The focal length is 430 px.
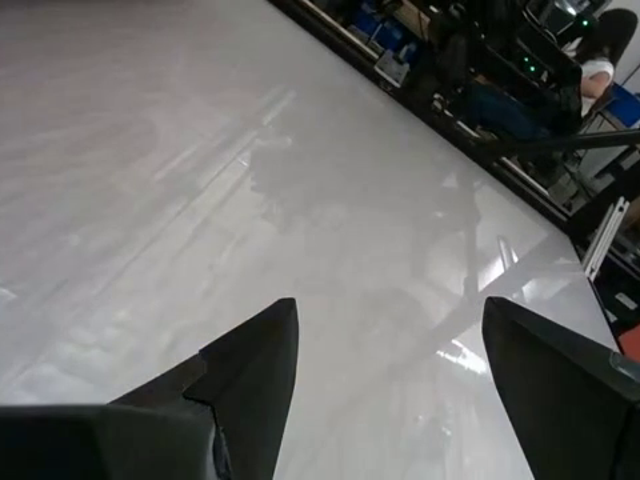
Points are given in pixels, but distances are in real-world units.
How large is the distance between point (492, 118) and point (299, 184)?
457mm

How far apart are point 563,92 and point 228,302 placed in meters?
0.68

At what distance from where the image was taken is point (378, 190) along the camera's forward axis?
448 mm

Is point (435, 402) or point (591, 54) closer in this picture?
point (435, 402)

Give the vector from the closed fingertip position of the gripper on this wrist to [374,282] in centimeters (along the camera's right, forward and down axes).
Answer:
(2.5, 23.4, 1.3)

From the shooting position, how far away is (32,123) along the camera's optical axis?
0.844 feet

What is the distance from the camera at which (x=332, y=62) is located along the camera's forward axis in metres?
0.66

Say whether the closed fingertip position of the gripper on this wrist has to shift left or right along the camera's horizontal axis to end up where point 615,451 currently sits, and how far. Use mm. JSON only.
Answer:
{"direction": "right", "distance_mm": 24}

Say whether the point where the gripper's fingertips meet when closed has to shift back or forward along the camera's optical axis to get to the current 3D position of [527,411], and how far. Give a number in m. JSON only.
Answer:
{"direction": "back", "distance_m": 0.027}

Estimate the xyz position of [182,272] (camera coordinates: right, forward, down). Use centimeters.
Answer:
(-7.6, 24.6, 1.8)

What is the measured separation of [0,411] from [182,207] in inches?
9.93

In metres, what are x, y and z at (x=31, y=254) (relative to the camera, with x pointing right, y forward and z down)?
(-0.132, 0.206, 0.006)

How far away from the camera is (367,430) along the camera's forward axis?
0.24 m

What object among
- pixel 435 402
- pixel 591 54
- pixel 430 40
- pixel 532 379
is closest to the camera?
pixel 532 379

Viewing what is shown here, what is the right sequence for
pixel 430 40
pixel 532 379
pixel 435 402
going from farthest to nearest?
pixel 430 40
pixel 435 402
pixel 532 379

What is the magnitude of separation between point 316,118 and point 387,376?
1.016 ft

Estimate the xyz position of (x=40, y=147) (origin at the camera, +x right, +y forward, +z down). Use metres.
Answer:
(-0.154, 0.249, -0.051)

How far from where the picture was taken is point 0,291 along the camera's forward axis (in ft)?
0.62

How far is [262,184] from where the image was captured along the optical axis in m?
0.34

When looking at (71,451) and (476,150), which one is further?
(476,150)

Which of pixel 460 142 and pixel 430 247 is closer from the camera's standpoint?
pixel 430 247

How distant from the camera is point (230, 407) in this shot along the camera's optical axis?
64 millimetres

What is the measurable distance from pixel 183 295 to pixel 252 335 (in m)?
0.16

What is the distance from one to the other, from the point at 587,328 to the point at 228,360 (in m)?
0.57

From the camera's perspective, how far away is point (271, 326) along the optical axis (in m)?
0.09

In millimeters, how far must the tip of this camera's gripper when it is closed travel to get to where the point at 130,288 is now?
159

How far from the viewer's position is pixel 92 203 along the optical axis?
0.24 m
